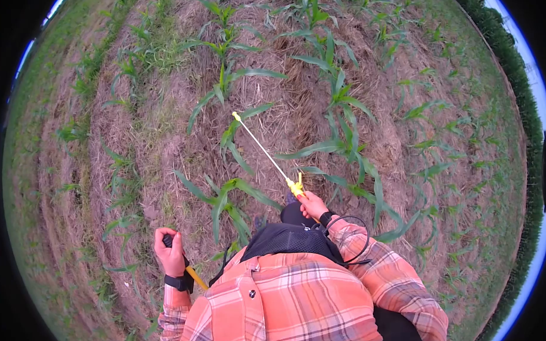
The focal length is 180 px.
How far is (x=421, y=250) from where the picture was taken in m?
1.012

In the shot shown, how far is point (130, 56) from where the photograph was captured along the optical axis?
2.583ft

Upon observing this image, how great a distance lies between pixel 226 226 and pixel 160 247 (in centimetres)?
83.3

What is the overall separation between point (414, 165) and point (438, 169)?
1.186 ft

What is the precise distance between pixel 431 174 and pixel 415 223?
0.547m

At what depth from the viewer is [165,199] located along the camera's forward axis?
1.002 meters

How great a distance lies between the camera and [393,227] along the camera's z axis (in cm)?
118.0

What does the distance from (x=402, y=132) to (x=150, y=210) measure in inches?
83.82

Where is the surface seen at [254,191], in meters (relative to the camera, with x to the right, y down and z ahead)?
(-0.088, 0.097, 0.855)

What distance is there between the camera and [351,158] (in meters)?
0.835

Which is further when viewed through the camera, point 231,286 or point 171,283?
point 171,283

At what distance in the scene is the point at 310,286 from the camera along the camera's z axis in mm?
199

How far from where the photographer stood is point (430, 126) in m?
1.397

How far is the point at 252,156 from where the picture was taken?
1209 millimetres

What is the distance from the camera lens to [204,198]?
864 mm

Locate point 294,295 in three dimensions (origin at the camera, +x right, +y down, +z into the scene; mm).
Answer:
(26, 157, 190)

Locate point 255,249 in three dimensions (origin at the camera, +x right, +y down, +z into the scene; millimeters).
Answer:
(-41, 176, 381)

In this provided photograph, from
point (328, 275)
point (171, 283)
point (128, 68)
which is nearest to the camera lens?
point (328, 275)

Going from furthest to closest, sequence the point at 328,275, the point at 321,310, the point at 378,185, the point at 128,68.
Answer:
the point at 128,68 → the point at 378,185 → the point at 328,275 → the point at 321,310

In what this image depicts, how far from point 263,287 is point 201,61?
1.435 m

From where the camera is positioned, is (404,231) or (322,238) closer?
(322,238)

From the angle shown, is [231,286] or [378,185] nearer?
[231,286]

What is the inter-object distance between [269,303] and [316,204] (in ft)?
1.215
